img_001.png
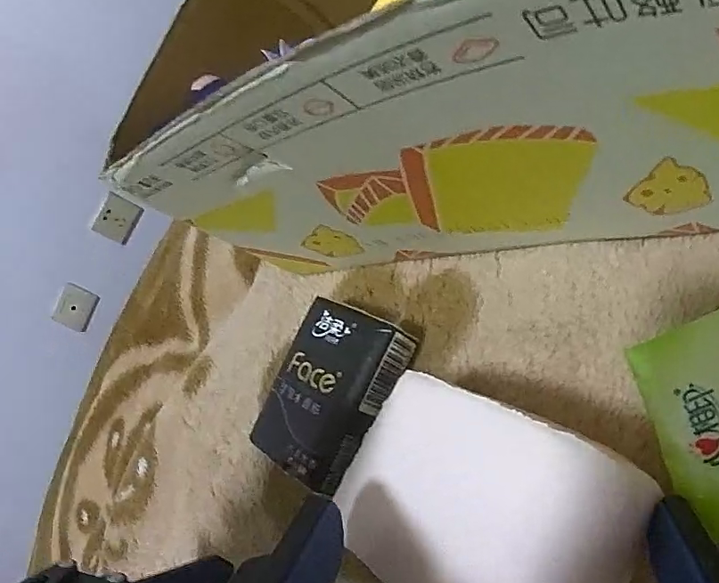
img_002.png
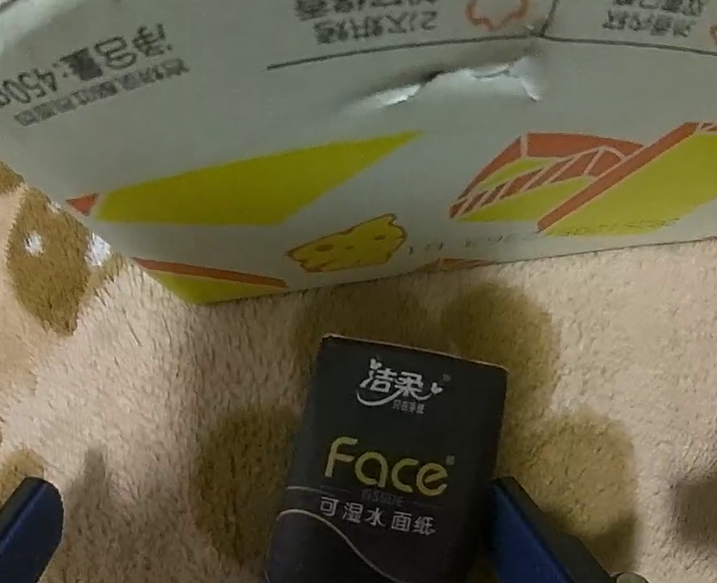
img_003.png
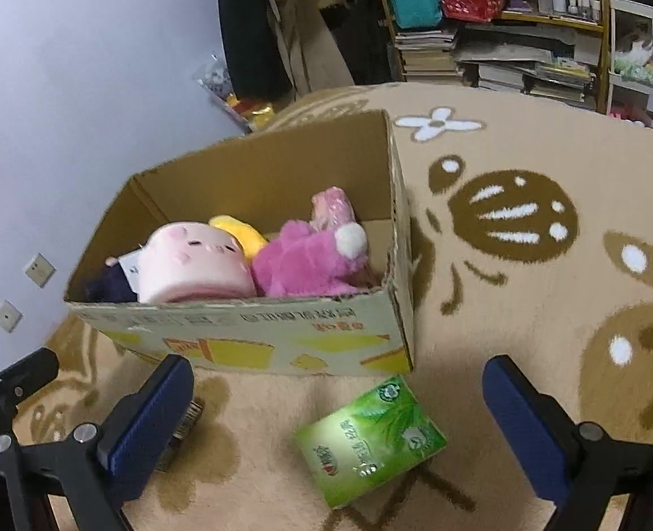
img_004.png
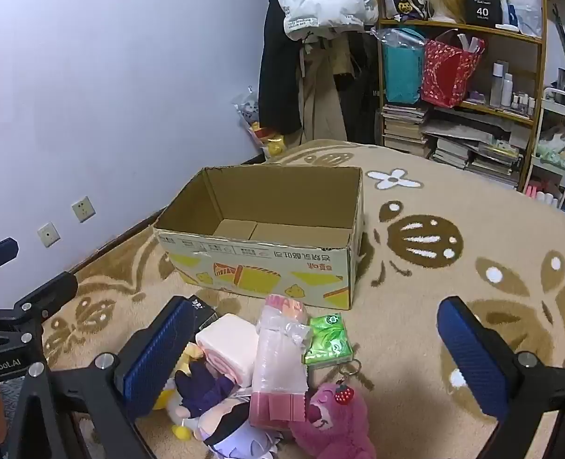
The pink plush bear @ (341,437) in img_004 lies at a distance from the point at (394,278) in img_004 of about 22.3 cm.
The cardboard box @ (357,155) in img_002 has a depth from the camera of 7.9 cm.
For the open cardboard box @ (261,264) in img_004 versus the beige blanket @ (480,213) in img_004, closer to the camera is the open cardboard box.
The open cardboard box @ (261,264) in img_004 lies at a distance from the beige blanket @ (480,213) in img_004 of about 37.8 cm.
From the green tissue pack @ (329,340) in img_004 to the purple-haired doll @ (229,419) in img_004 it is 12.9 cm.
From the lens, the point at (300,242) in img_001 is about 22.3 cm away.
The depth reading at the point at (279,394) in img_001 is 20.9 cm.
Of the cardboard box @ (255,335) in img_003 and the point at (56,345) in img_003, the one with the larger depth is the point at (56,345) in img_003.
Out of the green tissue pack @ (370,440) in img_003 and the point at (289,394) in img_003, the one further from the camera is the point at (289,394) in img_003.
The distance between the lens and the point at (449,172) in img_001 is 14.8 cm.
